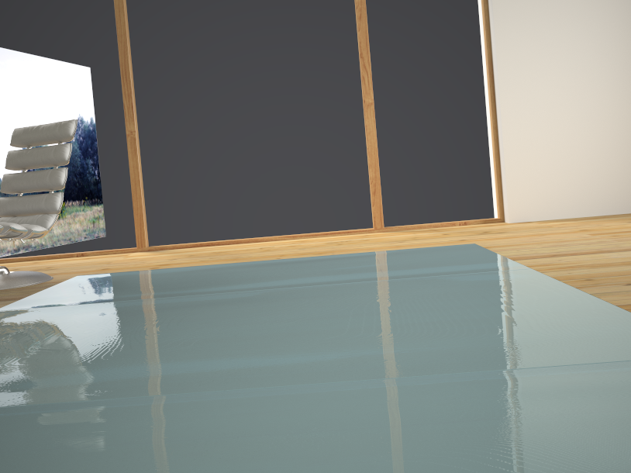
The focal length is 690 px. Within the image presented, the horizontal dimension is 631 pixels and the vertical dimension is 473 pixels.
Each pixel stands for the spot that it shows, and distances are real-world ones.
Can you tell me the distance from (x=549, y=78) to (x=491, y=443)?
447cm

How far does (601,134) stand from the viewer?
520 centimetres

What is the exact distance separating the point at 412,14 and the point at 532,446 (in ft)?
15.0

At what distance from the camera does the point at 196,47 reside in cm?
530

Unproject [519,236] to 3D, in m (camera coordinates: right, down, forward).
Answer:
(1.28, 0.00, 4.36)

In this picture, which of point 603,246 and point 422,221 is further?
point 422,221

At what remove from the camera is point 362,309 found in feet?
8.07

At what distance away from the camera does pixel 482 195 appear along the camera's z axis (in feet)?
17.7

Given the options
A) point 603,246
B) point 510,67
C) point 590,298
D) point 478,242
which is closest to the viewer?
point 590,298

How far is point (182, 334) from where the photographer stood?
2290 millimetres

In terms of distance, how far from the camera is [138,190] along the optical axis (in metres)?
5.38

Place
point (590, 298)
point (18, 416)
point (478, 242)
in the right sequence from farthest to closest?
point (478, 242) > point (590, 298) > point (18, 416)

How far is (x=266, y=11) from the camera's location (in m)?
5.27

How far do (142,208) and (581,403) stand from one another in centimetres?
447

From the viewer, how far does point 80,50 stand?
209 inches

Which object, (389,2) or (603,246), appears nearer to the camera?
(603,246)

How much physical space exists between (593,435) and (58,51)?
512cm

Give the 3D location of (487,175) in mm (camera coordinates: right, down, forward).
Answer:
(1343, -476, 5381)

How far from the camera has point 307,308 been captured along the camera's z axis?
2570mm

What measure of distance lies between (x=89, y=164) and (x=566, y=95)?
3.72 m

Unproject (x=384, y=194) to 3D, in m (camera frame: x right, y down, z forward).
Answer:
(0.54, -0.33, 5.40)

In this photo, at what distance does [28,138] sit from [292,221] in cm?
205

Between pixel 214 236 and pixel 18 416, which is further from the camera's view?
pixel 214 236
